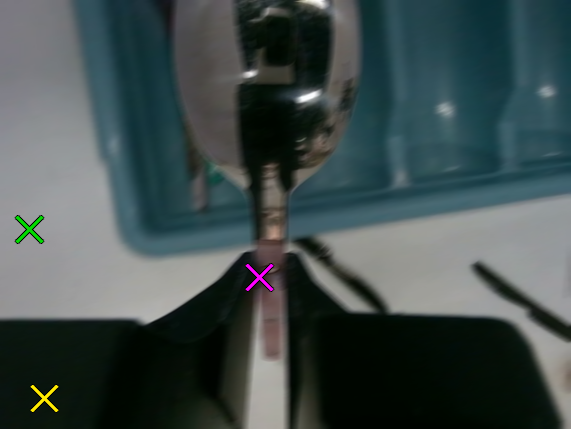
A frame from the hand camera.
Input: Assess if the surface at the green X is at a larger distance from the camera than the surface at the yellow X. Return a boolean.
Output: True
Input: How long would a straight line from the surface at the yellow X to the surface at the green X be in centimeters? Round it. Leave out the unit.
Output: 41
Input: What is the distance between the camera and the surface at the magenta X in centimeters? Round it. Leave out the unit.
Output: 13
